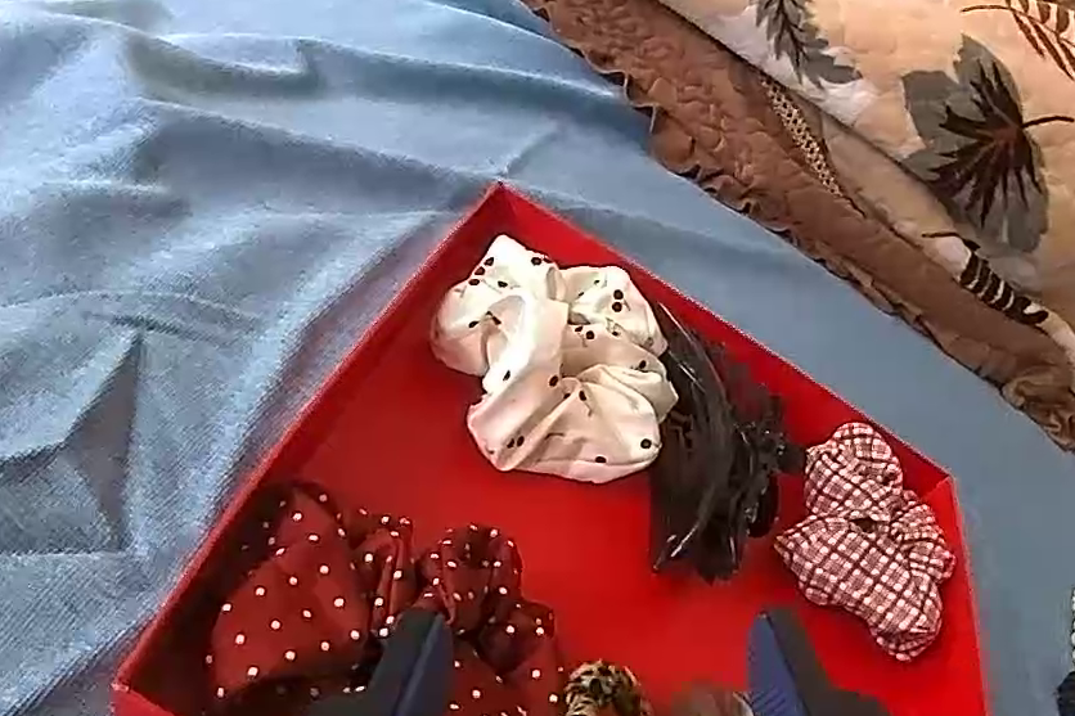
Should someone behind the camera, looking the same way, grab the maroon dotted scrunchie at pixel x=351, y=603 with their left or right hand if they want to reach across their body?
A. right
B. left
A
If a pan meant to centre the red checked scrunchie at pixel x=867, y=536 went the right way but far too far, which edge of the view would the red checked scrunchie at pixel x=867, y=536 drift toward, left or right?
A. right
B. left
B
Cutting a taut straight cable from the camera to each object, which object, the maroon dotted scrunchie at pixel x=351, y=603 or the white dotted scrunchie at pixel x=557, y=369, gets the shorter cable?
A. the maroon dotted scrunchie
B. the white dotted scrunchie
A
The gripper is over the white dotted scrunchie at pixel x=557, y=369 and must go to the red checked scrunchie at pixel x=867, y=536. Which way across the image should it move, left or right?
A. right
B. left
A
